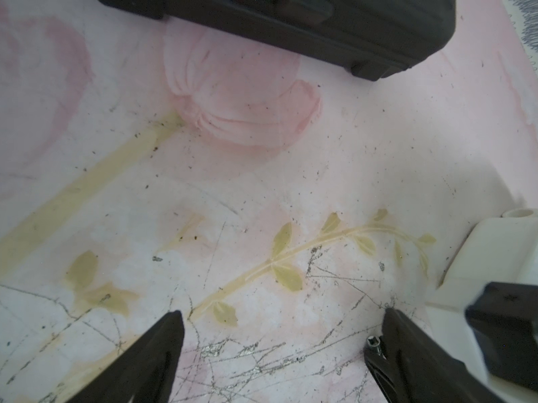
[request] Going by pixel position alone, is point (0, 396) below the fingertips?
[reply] yes
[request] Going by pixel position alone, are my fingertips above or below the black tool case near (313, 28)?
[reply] below
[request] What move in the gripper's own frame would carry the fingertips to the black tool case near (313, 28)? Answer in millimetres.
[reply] 18 millimeters right, then 110 millimeters up, then 97 millimeters forward
